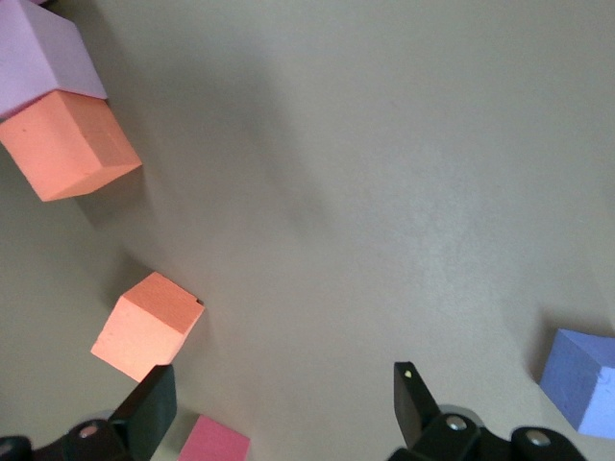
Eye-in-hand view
Operator: left or right: which way does the pink block at (212, 442) go to reach the orange block at (67, 141)?
Robot: left
Operator: quick one: in the image, would the pink block at (212, 442) go down or up to get to the orange block at (67, 141)?
Robot: up
